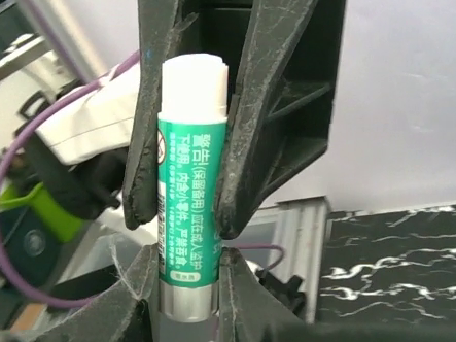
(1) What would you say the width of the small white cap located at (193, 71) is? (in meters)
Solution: About 0.016 m across.
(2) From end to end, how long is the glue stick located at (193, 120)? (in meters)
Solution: Probably 0.076 m.
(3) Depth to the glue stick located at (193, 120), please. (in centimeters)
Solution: Estimated at 11.2 cm.
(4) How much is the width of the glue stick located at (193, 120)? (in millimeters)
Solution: Something like 15 mm.
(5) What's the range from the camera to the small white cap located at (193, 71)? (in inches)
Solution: Depth: 4.3 in.
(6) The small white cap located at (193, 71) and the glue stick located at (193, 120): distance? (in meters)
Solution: My estimate is 0.012 m.
